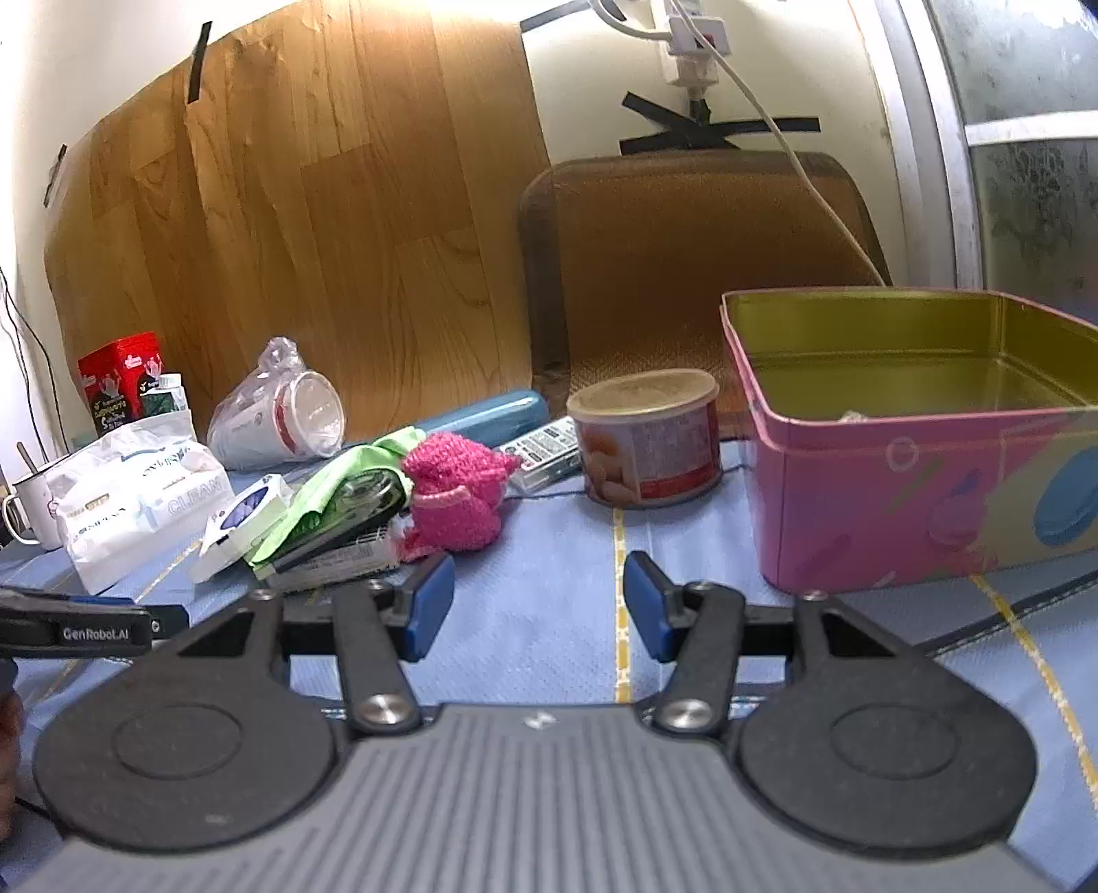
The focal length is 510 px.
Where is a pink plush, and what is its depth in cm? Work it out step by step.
Position in the image: (459, 475)
Opposite edges: (458, 550), (462, 436)
Size in pixels = sqrt((462 - 458)^2 + (550 - 436)^2) = 114 px
True size ≈ 5.7 cm
Depth = focal length * true size / size in pixels = 510 * 5.7 / 114 = 25.5 cm
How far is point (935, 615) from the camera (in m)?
0.135
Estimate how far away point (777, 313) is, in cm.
39.6
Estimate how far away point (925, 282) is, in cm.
43.9
